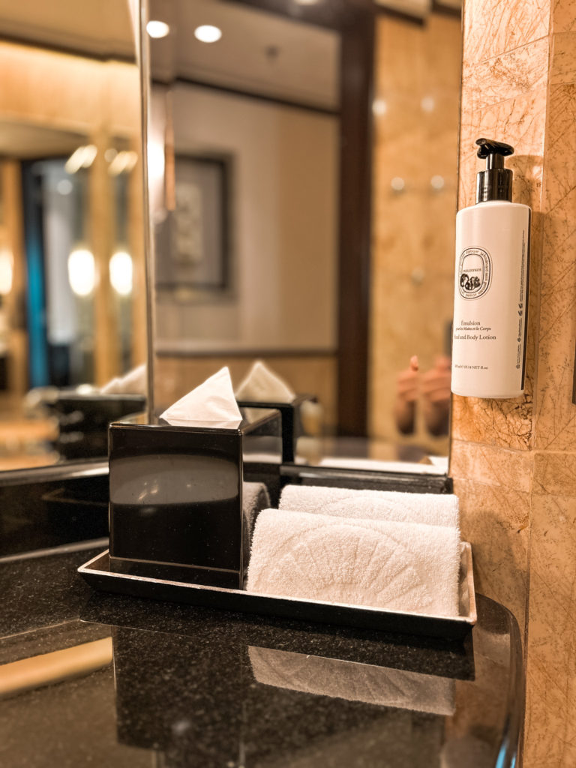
From the white lotion bottle near (490,284) to the white rolled towel near (355,562) it is 11.7 inches.
Seen from the camera, the pump nozzle near (493,172) lies at a depth of 28.6 inches.
The z-distance from the camera to the white lotion bottle near (490,284) is 28.8 inches.
Pixel (331,566) appears at a camera distance of 27.6 inches.
Taking depth into account, the pump nozzle near (493,172) and the black rectangular tray near (290,606) are 18.1 inches apart.
The white rolled towel near (355,562) has a depth from the camera of 27.4 inches.
